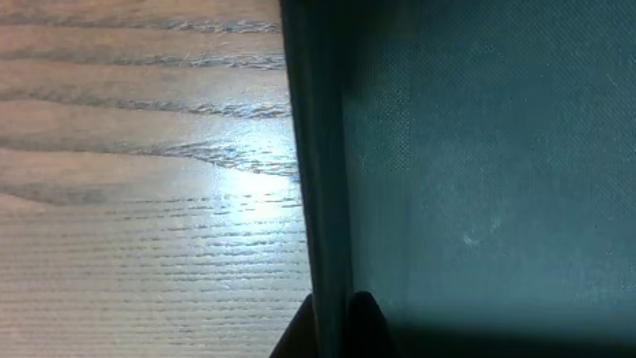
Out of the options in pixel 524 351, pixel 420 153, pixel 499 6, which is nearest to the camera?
pixel 499 6

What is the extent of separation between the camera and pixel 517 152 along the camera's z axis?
128 mm

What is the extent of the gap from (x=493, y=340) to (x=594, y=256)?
0.048m

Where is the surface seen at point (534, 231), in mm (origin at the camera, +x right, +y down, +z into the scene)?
(69, 17, 140)

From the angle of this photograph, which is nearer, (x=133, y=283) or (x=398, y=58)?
(x=398, y=58)

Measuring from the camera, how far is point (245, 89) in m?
0.128

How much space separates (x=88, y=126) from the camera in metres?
0.139

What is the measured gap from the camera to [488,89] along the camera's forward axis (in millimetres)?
119

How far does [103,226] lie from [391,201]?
99 mm

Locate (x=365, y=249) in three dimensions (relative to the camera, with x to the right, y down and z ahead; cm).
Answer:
(1.6, 2.3, 14.9)

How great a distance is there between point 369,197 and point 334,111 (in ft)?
0.100

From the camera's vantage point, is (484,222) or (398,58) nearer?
(398,58)

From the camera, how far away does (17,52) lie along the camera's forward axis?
129 millimetres

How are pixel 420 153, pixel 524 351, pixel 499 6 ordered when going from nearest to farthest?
pixel 499 6 < pixel 420 153 < pixel 524 351

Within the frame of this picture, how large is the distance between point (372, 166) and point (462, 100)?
3.2cm

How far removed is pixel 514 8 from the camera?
0.359ft

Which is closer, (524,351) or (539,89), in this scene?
(539,89)

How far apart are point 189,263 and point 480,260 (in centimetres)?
10.1

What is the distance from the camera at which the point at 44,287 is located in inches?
6.79

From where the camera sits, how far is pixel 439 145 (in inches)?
5.07

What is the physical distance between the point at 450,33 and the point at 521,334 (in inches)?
4.42

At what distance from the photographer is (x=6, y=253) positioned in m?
0.166

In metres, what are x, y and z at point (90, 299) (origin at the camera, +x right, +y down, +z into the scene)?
(-0.086, 0.046, 0.173)
